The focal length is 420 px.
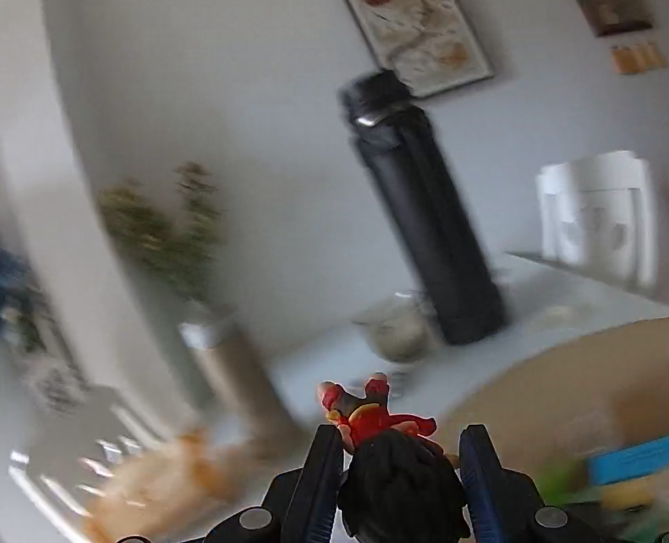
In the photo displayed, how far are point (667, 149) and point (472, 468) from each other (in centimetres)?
134.7

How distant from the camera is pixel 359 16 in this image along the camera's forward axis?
3.059 ft

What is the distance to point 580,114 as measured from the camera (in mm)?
960

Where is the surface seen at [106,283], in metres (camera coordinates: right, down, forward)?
(-0.517, 0.011, 0.864)

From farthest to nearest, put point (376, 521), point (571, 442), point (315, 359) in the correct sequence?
point (315, 359) > point (571, 442) > point (376, 521)

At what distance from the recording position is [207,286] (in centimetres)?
100.9

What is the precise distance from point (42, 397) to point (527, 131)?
153.1 centimetres

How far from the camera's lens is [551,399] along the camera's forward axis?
276mm

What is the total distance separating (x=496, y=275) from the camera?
825 millimetres

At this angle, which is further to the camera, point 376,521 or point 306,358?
point 306,358

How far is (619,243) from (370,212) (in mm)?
574

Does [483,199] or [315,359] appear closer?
[315,359]

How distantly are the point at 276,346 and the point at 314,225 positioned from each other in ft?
1.030

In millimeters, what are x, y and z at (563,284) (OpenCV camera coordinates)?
(360, 14, 604)

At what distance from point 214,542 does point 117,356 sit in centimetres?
95.9

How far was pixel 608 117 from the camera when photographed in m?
0.954

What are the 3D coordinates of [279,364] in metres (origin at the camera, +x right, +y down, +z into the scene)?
(-0.125, 0.205, 0.930)

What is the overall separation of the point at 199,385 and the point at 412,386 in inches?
23.71

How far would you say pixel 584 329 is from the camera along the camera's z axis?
43.9cm

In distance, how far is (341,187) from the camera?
1010mm

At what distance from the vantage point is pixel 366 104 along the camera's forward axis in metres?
0.546

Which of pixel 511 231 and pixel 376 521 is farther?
pixel 511 231

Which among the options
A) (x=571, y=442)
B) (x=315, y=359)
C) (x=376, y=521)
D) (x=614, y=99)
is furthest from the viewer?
(x=614, y=99)
